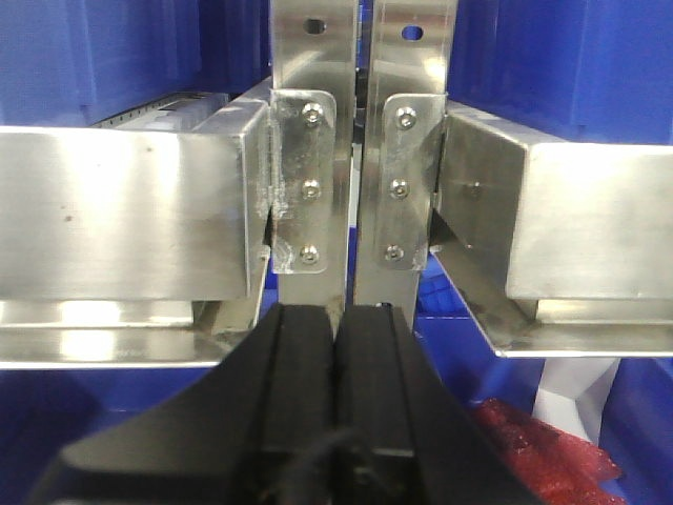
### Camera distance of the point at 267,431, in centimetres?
About 7.2 cm

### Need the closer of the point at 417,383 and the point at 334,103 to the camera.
The point at 417,383

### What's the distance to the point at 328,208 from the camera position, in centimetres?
About 34.2 cm

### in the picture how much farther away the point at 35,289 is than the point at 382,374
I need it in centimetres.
About 12.6 cm

